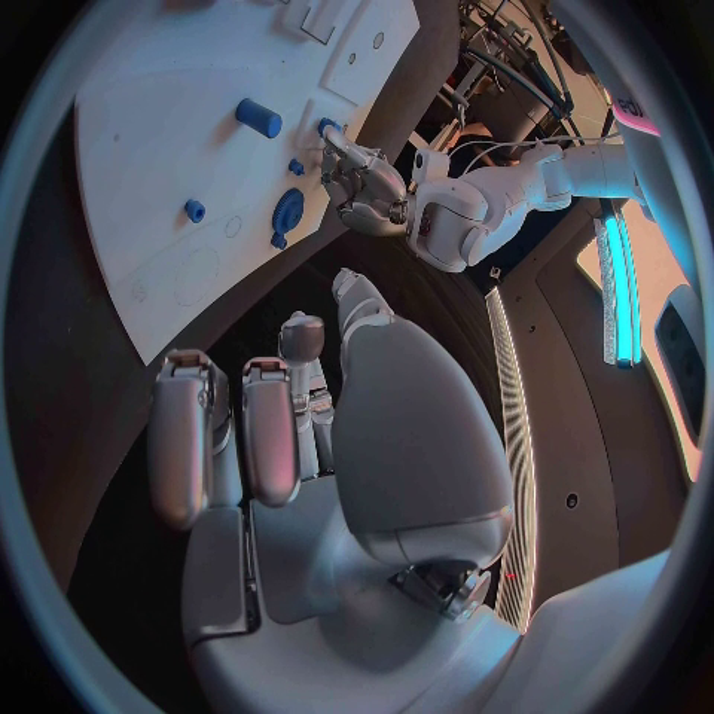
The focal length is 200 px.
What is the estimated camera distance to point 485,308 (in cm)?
212.8

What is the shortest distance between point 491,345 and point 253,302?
6.786 feet

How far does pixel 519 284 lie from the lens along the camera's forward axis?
1.93 meters

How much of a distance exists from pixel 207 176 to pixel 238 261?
0.12m

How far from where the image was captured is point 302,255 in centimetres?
45.8

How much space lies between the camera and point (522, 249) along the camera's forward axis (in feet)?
6.69

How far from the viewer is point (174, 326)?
0.18 metres

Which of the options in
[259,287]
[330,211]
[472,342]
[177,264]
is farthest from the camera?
[472,342]

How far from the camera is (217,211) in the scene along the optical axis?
0.15 meters

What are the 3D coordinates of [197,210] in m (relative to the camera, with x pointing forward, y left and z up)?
(0.110, 0.118, 0.089)

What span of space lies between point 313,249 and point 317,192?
0.19 metres

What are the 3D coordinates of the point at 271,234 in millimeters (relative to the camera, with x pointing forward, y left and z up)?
(271, 124, 150)

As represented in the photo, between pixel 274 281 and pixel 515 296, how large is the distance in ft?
8.73

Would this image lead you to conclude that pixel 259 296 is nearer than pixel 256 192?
No

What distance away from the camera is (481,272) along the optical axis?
233.5 centimetres

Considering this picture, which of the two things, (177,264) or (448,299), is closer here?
(177,264)

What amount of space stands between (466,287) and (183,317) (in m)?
2.34

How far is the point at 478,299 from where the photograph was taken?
206.4 centimetres

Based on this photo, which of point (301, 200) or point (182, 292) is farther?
point (301, 200)

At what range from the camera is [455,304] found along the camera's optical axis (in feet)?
4.95

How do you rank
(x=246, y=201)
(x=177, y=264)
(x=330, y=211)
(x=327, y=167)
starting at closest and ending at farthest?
(x=177, y=264), (x=246, y=201), (x=327, y=167), (x=330, y=211)

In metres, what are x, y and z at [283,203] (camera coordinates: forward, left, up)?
(0.236, 0.095, 0.169)

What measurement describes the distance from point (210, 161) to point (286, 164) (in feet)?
0.37
